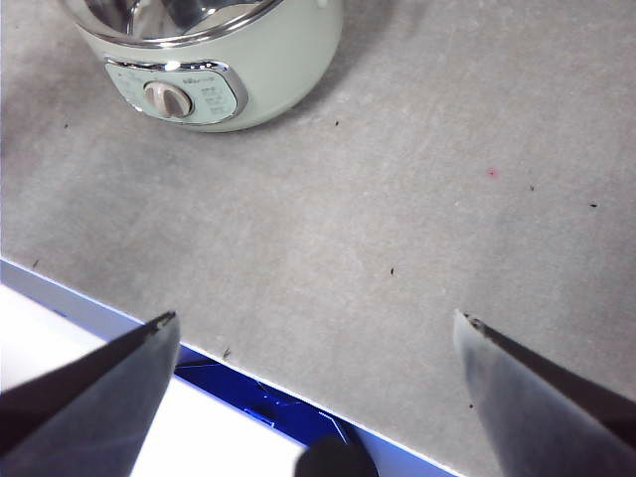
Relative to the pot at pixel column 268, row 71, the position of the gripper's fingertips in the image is lower.
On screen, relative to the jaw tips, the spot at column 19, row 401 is lower.
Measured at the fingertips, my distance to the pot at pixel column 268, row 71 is 30.5cm.
